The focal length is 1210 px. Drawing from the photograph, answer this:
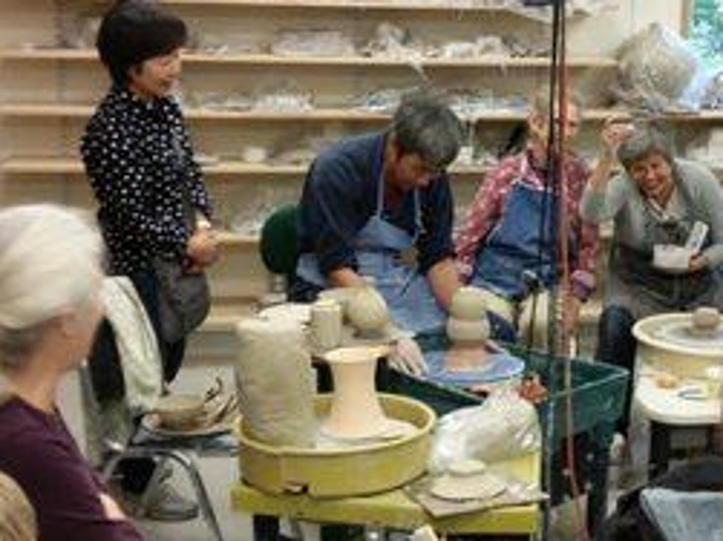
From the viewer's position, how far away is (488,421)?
2371 millimetres

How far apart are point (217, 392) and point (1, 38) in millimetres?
2735

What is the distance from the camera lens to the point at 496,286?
12.6 ft

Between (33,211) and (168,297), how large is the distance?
1568mm

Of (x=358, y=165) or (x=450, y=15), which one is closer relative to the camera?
(x=358, y=165)

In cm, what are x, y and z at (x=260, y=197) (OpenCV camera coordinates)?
(-43, -32, 536)

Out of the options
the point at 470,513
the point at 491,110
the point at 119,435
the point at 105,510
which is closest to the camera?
the point at 105,510

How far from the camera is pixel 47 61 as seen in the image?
5236mm

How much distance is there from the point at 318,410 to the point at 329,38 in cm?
293

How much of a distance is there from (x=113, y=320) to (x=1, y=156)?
285 centimetres

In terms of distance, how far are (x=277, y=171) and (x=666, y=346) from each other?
2.38 m

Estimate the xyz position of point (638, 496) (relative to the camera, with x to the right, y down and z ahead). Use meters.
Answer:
(0.40, 0.33, 1.72)

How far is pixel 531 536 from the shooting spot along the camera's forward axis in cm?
227

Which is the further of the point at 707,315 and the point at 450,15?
the point at 450,15

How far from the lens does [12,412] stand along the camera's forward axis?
1659 mm

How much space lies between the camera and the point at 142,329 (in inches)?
111

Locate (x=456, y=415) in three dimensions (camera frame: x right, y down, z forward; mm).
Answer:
(201, 307, 2532)

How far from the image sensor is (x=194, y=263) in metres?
3.42

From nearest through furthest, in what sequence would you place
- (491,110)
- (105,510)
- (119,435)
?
(105,510)
(119,435)
(491,110)

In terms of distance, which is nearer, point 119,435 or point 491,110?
point 119,435

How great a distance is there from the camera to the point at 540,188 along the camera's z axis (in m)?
3.76

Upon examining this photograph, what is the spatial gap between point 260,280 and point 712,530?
3.94 metres

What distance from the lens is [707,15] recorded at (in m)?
5.45
